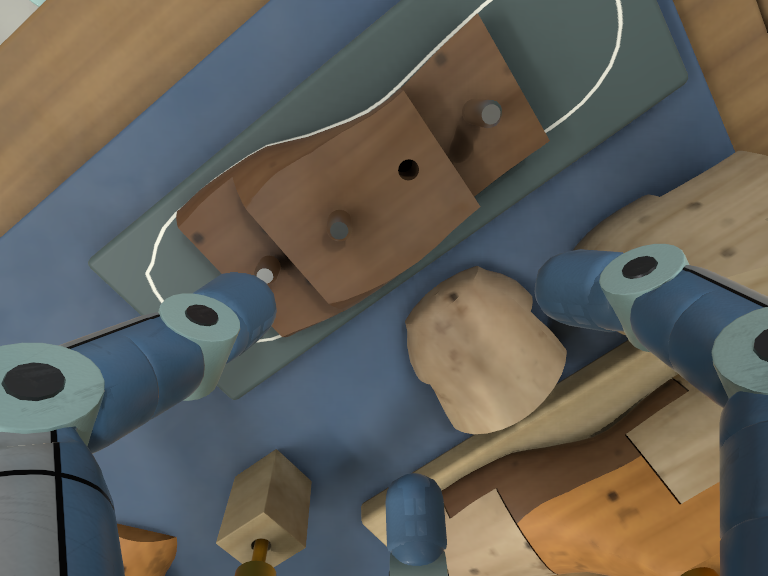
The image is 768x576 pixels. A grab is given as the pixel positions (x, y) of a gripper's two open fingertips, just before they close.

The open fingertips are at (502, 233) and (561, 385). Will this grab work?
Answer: No

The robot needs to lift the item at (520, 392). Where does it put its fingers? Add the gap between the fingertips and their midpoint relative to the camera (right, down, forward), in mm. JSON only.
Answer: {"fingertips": [[416, 415], [568, 297]], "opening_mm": 89, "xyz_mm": [48, 33, 222]}

